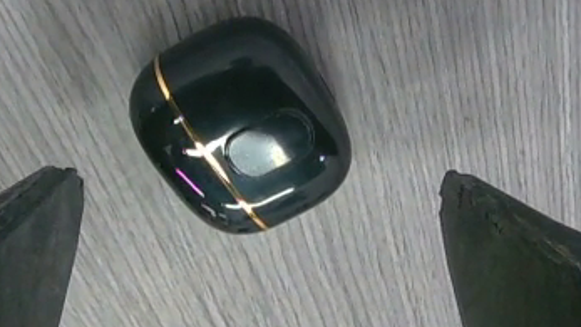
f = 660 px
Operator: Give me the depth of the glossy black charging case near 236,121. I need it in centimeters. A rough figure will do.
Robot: 15 cm.
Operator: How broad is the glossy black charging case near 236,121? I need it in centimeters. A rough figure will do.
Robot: 4 cm.
